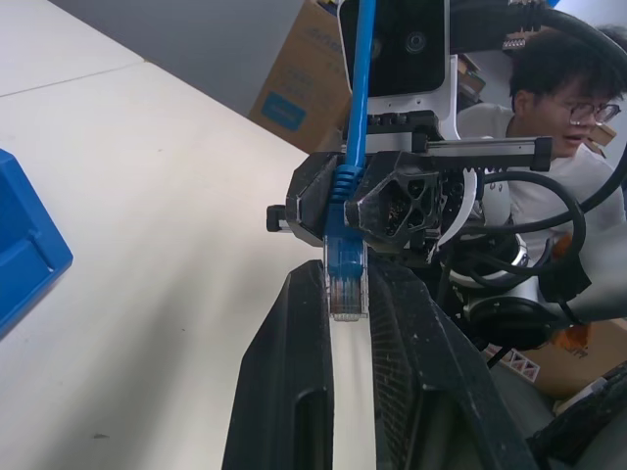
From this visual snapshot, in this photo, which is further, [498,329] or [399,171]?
[498,329]

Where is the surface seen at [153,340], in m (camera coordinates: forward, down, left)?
(0.240, 0.065, 0.100)

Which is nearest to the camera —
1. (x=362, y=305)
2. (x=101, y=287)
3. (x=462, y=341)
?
(x=462, y=341)

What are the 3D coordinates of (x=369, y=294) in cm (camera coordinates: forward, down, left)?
(9.1, 1.4, -1.3)

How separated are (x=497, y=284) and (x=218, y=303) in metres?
0.212

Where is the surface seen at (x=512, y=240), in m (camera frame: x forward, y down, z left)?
(0.277, 0.003, -0.143)

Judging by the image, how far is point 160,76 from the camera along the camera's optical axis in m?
0.568

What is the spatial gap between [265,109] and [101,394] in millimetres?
893

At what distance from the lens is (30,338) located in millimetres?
201

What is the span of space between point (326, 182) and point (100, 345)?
187mm

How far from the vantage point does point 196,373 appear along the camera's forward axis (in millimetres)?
240

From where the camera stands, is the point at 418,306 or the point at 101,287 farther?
the point at 101,287

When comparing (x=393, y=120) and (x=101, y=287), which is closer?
(x=393, y=120)

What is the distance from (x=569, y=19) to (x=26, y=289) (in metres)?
0.267

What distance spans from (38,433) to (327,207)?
0.174 m

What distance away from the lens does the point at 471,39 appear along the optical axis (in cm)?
14.9

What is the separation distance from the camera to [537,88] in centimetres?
85.7

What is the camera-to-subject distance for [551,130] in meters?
0.887

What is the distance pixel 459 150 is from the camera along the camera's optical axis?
0.445ft

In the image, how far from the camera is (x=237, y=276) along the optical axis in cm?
32.7

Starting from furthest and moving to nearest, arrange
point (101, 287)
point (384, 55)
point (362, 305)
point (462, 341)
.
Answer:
1. point (101, 287)
2. point (384, 55)
3. point (362, 305)
4. point (462, 341)

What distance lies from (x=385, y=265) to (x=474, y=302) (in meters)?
0.248

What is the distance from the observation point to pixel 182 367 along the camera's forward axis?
0.237m
